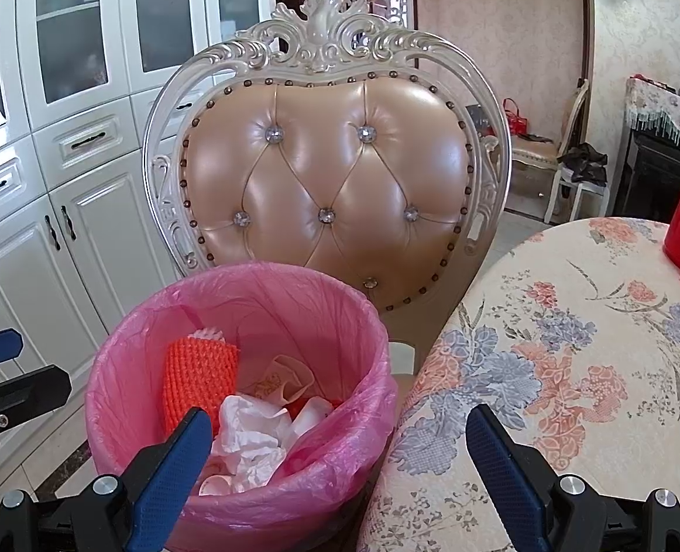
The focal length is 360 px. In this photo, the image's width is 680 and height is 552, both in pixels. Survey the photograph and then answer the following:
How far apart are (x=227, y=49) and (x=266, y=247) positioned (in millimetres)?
310

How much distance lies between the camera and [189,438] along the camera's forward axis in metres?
0.09

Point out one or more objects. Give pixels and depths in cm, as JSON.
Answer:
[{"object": "floral cloth", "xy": [600, 398], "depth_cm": 23.4}, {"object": "ornate padded chair", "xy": [332, 178], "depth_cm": 47.0}]

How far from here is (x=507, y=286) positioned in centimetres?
36.8

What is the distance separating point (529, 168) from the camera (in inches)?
104.20

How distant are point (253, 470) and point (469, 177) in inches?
18.01

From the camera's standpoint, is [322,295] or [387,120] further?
[387,120]

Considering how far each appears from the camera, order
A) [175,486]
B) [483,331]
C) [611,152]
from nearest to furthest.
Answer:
1. [175,486]
2. [483,331]
3. [611,152]

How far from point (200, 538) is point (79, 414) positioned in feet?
4.49

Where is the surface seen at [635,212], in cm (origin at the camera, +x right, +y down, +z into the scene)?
(180.8, -45.6, 164.5)

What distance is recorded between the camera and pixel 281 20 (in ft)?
1.41

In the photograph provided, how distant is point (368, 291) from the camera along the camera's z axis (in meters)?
0.57

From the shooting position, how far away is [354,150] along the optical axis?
45.9 centimetres

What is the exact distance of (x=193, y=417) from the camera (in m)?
0.10

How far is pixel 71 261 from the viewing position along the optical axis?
3.205ft

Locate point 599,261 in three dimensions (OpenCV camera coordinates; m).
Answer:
(0.365, -0.031, 0.414)

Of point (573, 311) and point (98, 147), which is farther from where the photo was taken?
point (98, 147)

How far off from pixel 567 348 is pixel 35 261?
132.5 cm
